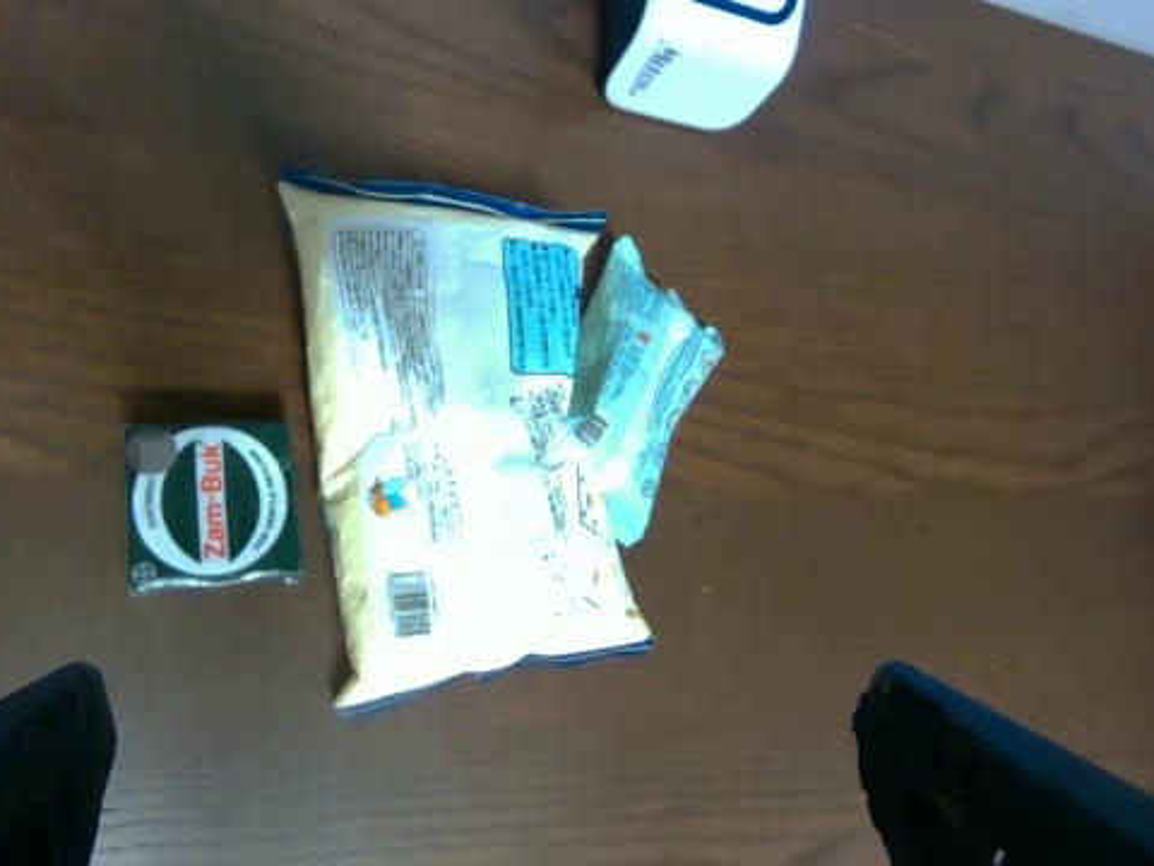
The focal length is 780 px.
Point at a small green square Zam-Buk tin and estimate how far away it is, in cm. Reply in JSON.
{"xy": [212, 470], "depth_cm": 29.4}
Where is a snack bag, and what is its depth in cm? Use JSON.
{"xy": [441, 268], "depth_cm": 29.6}
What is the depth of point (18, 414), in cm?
29.7
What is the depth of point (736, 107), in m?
0.416
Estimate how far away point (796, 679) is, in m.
0.400
